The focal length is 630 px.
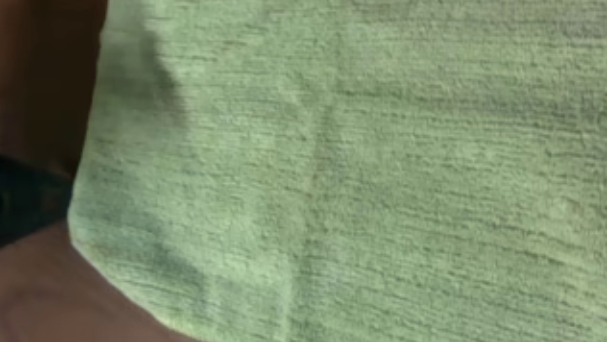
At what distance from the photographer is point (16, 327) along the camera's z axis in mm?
413

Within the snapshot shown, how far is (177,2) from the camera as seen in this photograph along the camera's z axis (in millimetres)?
331

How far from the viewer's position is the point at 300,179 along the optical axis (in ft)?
0.951

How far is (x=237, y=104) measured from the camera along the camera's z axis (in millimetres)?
309

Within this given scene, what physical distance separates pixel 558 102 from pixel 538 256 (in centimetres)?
5.5

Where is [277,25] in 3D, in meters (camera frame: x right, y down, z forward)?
(-0.013, -0.067, 0.297)

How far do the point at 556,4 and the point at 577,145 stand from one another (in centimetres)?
5.0

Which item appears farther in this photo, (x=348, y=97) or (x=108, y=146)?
(x=108, y=146)

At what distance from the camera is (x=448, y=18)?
10.04 inches

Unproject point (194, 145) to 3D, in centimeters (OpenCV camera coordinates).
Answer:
(-5.7, -1.4, 32.4)

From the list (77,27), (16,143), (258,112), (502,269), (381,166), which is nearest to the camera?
(502,269)

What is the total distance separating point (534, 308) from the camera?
0.237 m

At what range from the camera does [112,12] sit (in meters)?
0.358

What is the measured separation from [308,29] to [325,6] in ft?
0.041

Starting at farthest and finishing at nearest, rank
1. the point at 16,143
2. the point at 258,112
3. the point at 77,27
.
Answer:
the point at 16,143 > the point at 77,27 > the point at 258,112

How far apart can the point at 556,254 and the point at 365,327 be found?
3.22 inches

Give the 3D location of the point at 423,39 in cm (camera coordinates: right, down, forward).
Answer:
(4.6, -5.2, 26.0)

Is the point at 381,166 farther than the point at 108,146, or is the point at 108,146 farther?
the point at 108,146

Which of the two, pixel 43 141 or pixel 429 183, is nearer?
pixel 429 183

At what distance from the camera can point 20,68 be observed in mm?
410

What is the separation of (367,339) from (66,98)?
0.791ft

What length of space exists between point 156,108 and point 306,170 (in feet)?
0.336

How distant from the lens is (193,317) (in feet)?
1.066
